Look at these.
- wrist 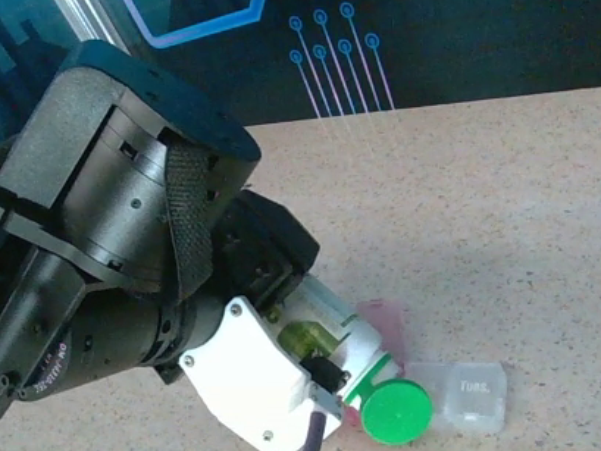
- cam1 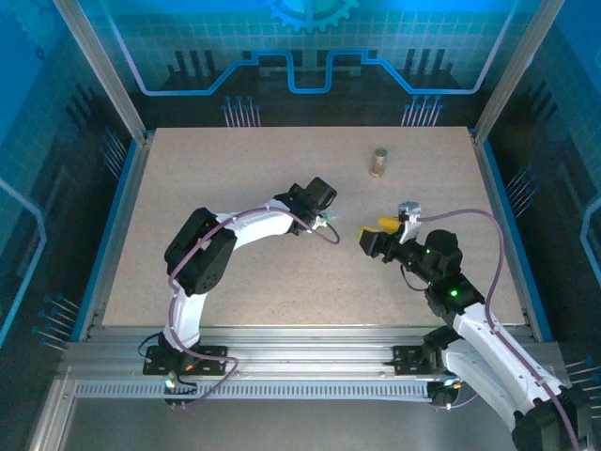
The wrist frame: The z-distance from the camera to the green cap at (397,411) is 30.7 cm.
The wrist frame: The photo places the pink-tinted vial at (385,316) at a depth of 42.9 cm.
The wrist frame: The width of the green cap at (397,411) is 3.9 cm.
